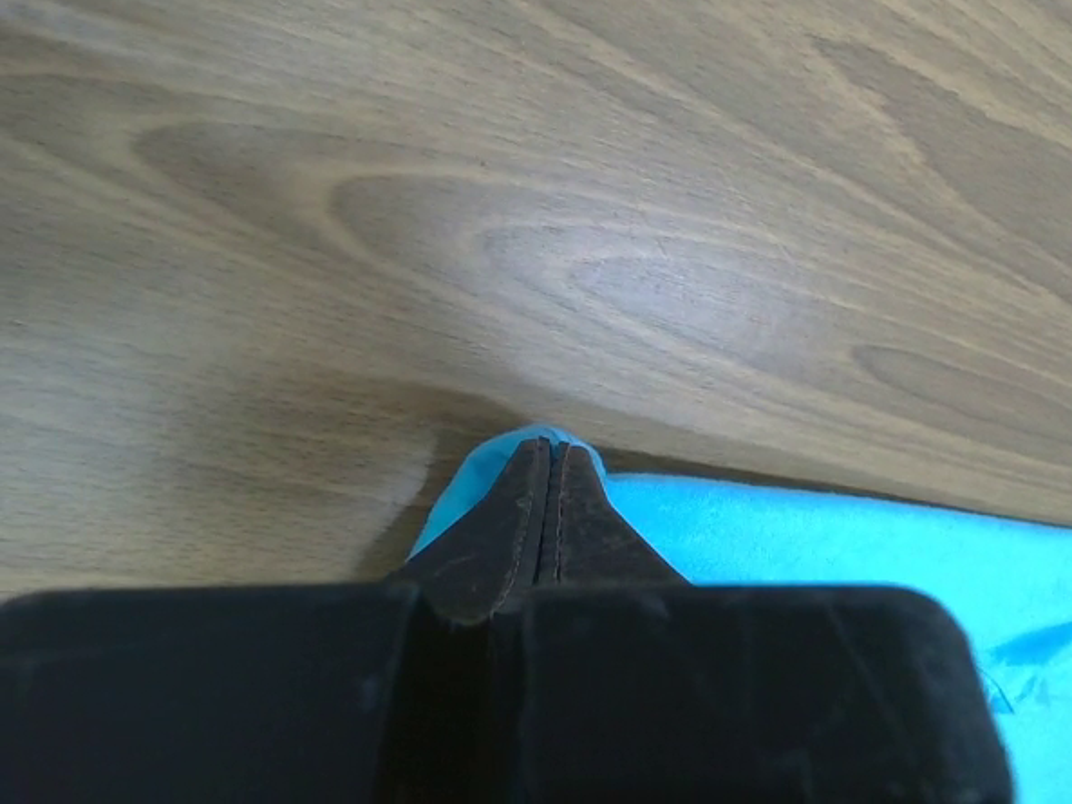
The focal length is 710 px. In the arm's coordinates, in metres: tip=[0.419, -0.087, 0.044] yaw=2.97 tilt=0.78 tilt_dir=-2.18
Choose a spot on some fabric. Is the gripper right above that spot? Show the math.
Fabric: pixel (1054, 604)
Spot straight below the gripper: (514, 424)
Offset right in the picture ≈ 0.221 m
Offset up in the picture ≈ -0.098 m
Picture right, in the arm's axes = (cos(yaw), sin(yaw)) = (cos(2.97), sin(2.97)) = (-0.985, 0.171)
Picture up, in the arm's axes = (-sin(yaw), cos(yaw)) = (-0.171, -0.985)
Move = offset right · picture right + offset up · picture up = 0.221 · (-0.985, 0.171) + (-0.098) · (-0.171, -0.985) = (-0.201, 0.134) m
Goal = tip + move = (0.419, -0.087) + (-0.201, 0.134) = (0.218, 0.047) m
Distance to move = √((-0.201)² + 0.134²) = 0.242 m
Lined up (within 0.02 m)? 0.242 ≥ 0.02, so no
